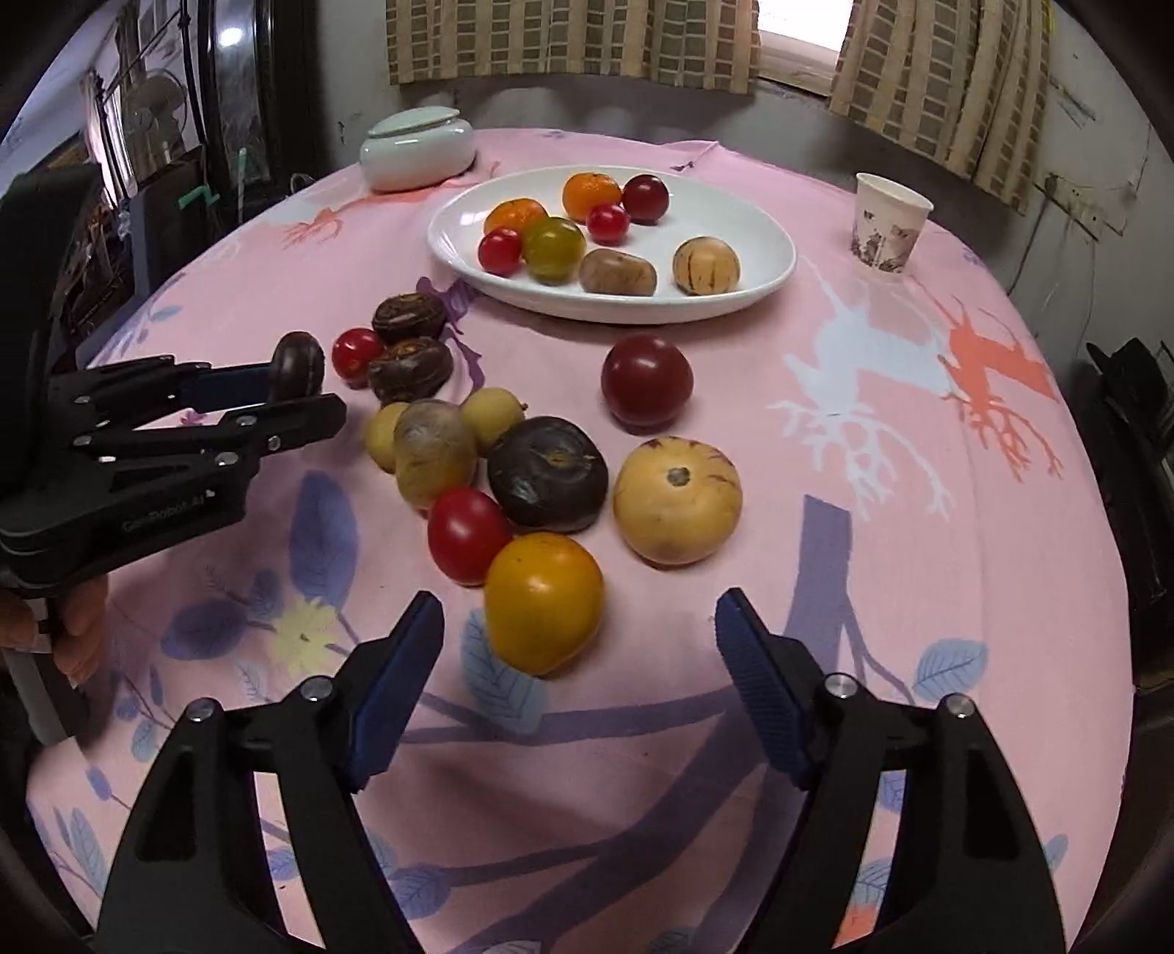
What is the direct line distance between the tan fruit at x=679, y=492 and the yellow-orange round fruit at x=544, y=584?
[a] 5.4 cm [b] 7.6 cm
[a] 5.4 cm
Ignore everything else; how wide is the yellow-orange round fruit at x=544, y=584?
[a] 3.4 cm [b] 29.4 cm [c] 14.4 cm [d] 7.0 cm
[a] 3.4 cm
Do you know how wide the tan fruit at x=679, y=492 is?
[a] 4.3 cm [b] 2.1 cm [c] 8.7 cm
[a] 4.3 cm
